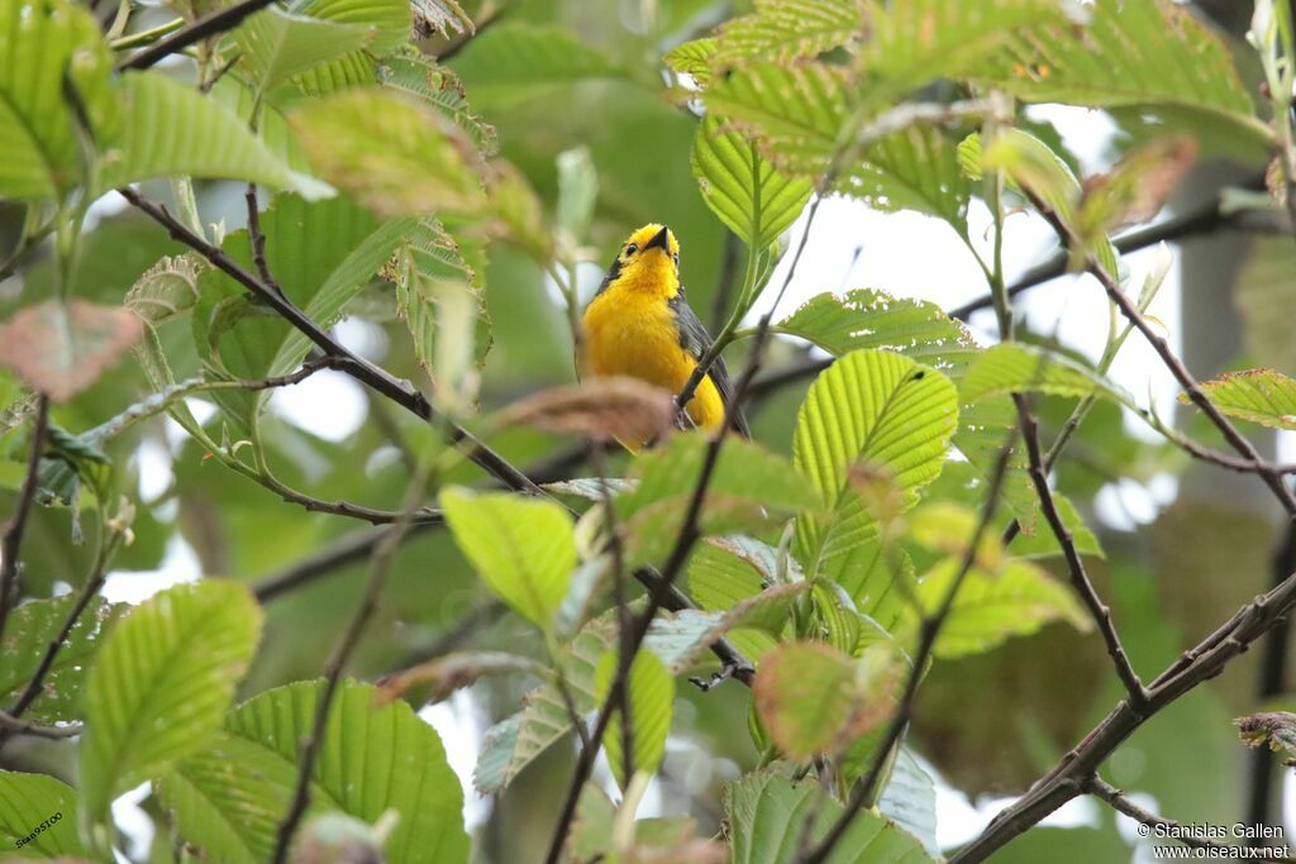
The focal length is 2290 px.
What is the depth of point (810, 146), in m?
0.72
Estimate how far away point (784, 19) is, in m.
0.75
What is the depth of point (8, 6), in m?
0.68
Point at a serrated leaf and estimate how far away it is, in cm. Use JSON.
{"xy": [880, 438], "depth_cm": 83.5}
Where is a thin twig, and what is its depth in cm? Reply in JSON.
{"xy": [1076, 559], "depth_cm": 80.0}
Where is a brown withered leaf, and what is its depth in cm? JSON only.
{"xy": [598, 410], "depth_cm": 62.8}
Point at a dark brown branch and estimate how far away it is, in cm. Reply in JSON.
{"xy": [336, 347], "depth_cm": 85.9}
